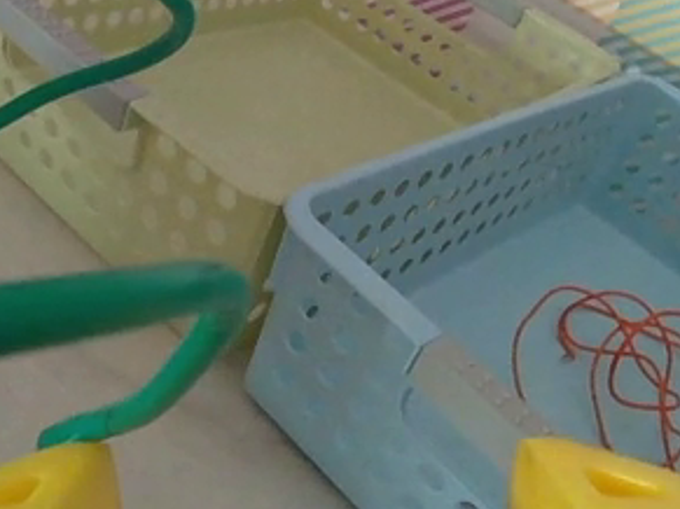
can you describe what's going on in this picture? two plastic baskets with holes in their sides sit next to each other on a light surface, one pale yellow and one blue. the blue one has a loose tangle of thin red cord in it. yellow gripper tips and green tubing show at the edges, with some striped fabric in the background.
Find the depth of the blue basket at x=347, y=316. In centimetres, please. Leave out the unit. 27.1
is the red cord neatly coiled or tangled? it's lying in a loose tangle.
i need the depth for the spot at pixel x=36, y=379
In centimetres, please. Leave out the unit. 30.1
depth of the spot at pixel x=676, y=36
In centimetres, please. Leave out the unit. 52.0
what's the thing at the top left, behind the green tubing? a pale yellow plastic basket
